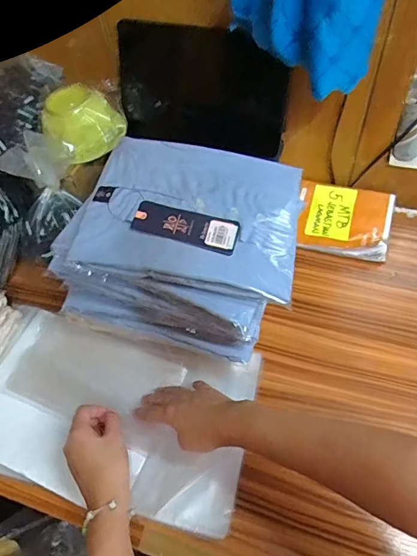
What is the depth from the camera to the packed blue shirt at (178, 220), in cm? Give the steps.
Edge pixels: (54, 243), (292, 291)
Physical size across the line of sight ~ 29.4 cm
Size in pixels = sqrt((292 - 54)**2 + (291 - 243)**2) = 243 px
Focal length ~ 420 px
Distance from the camera = focal length * physical size / size in pixels = 420 * 29.4 / 243 = 50.8 cm
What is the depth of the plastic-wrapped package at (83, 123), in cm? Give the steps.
Edge pixels: (53, 92), (109, 152)
Physical size across the line of sight ~ 12.4 cm
Size in pixels = sqrt((109 - 53)**2 + (152 - 92)**2) = 82 px
Distance from the camera = focal length * physical size / size in pixels = 420 * 12.4 / 82 = 63.5 cm
